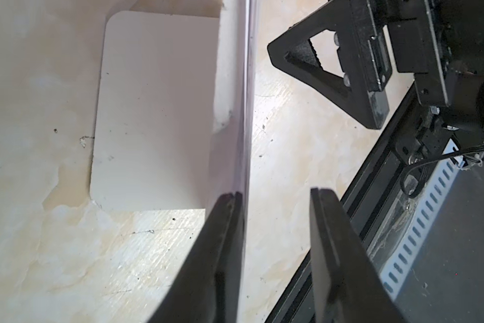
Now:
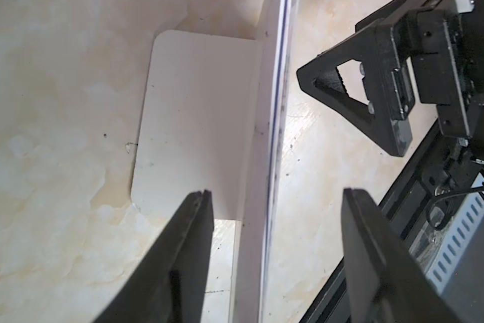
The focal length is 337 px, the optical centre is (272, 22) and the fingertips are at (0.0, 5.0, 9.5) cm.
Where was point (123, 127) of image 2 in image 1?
[75, 120]
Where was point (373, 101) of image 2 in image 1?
[348, 72]
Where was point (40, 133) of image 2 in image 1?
out of view
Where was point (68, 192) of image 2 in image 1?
[16, 195]
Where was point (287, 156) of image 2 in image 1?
[259, 137]
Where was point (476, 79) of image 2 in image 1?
[454, 45]
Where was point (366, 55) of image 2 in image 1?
[340, 24]
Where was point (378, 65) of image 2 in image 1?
[353, 34]
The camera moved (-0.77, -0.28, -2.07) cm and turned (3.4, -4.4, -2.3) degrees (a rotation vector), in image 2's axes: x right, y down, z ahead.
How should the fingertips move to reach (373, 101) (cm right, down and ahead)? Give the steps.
Match in image 1: (348, 72)
Lens distortion: small
With the camera's turn undone = (348, 72) rotated by (-3.4, 4.4, 2.3) degrees = (374, 98)
Shift in y = 98 - 101 = -3 px, too small to triangulate
Estimated depth ~ 18.0 cm
Right of the camera ~ 5.4 cm
Down from the camera ~ 3.9 cm
From the fingertips = (right, down, depth) - fingertips = (5.4, 3.9, 18.0) - (0.0, 5.0, 9.5) = (5.4, -1.1, 8.5) cm
Would closing now pinch that exact spot? no
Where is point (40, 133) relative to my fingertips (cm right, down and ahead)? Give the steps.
Match in image 1: out of view, so can't triangulate
Estimated depth ~ 27.1 cm
Right of the camera ~ -18.7 cm
Down from the camera ~ 8.4 cm
From the fingertips = (right, down, depth) - fingertips = (-18.7, 8.4, 27.1) - (0.0, 5.0, 9.5) = (-18.7, 3.4, 17.6) cm
Would closing now pinch that exact spot? no
